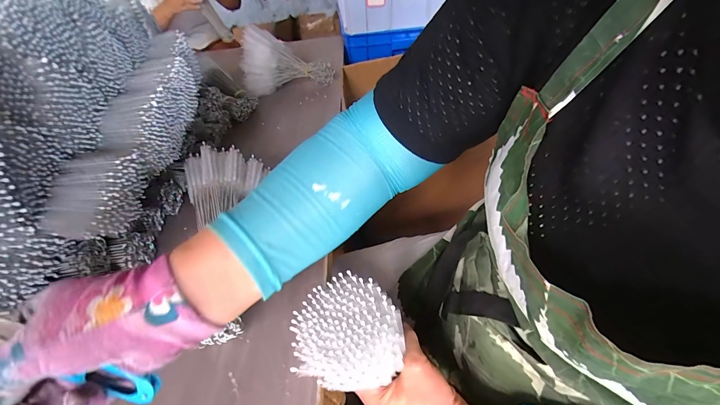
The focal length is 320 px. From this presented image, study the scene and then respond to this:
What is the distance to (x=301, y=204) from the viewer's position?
0.23 meters

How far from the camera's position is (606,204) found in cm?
19.0

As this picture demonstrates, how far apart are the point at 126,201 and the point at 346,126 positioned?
0.838ft

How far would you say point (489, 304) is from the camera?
1.010 ft

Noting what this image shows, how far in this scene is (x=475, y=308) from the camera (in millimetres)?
313

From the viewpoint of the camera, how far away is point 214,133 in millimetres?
607

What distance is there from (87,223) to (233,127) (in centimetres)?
40.9

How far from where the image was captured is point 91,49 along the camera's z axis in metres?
0.38

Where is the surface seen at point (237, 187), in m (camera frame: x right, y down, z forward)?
(-0.155, -0.019, 0.405)

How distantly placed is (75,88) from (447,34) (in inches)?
15.35

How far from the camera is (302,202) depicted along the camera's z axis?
0.23 metres

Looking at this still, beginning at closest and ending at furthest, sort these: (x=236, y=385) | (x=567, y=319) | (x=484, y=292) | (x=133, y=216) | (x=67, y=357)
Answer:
(x=567, y=319) < (x=67, y=357) < (x=236, y=385) < (x=484, y=292) < (x=133, y=216)

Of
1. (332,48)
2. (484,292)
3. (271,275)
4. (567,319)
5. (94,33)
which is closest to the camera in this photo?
(567,319)

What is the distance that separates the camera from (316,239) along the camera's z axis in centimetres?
24.4

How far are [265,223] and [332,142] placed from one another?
0.09m

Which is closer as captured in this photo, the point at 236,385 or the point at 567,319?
the point at 567,319

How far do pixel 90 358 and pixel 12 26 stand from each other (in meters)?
0.34

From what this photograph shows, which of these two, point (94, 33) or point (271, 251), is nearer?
point (271, 251)

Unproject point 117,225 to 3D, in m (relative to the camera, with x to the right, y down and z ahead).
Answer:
(-0.247, 0.024, 0.327)

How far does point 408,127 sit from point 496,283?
195 millimetres

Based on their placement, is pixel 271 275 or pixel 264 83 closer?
pixel 271 275

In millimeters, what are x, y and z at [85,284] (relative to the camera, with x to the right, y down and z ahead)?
(-166, 50, 195)

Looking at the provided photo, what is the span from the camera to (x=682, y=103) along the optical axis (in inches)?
5.75
